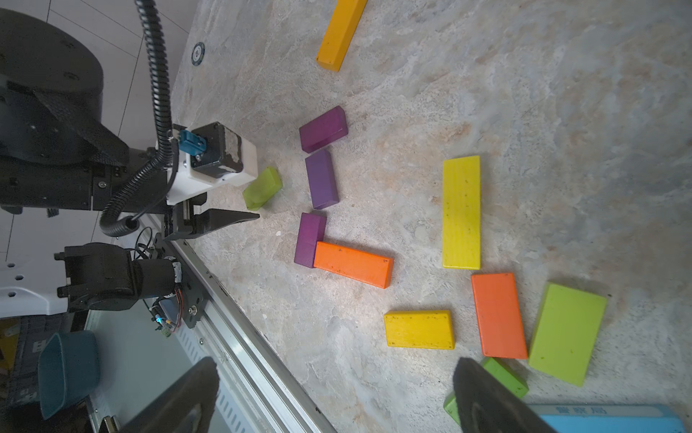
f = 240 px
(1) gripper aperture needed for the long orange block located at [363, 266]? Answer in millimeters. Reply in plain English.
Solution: The breadth of the long orange block located at [363, 266] is about 29 millimeters.
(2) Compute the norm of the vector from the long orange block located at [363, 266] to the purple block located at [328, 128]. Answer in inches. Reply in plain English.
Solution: A straight line from the long orange block located at [363, 266] to the purple block located at [328, 128] would be 6.2 inches long.
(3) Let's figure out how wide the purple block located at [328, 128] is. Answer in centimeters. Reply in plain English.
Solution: To fit around the purple block located at [328, 128], the fingers should spread 3.4 centimeters.
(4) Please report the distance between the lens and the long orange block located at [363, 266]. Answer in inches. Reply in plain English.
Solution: The long orange block located at [363, 266] has a depth from the camera of 10.1 inches.
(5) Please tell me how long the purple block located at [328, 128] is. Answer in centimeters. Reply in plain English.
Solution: The object referred to as the purple block located at [328, 128] is roughly 6.4 centimeters long.
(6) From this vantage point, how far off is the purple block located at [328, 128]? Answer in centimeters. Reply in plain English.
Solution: The depth of the purple block located at [328, 128] is 29.1 centimeters.
